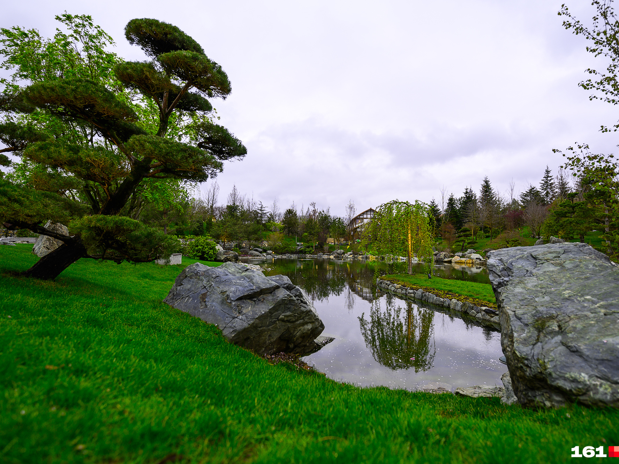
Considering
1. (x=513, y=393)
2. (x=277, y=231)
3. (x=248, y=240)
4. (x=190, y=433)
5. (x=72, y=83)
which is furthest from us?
(x=277, y=231)

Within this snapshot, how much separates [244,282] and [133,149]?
402cm

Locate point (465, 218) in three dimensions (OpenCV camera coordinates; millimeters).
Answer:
(31435, -2757, 56465)

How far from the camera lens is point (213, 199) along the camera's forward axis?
210 feet

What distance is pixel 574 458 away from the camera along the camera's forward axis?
2.05m

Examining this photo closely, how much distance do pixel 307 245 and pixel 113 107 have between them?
50156mm

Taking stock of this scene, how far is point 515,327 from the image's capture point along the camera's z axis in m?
3.98

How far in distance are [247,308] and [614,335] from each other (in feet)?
18.6

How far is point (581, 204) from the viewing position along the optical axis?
2554 centimetres

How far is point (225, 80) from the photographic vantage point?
284 inches

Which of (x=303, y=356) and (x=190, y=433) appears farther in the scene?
(x=303, y=356)

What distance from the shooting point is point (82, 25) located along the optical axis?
11.9 metres

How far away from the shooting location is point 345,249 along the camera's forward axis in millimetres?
54141

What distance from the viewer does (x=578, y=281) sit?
4.36 metres

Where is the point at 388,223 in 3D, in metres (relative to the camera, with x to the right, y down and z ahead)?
(5.26, -0.54, 18.58)

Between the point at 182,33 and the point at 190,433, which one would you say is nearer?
the point at 190,433

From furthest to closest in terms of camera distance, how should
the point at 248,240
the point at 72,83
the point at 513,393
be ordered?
the point at 248,240 > the point at 72,83 > the point at 513,393

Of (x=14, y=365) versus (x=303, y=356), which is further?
(x=303, y=356)

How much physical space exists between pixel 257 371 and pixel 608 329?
449cm

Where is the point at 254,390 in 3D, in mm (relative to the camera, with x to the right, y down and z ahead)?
(-652, 1838, 3120)

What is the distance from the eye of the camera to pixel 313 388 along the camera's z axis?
3610 millimetres

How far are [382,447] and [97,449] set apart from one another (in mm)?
1928

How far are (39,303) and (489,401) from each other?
294 inches
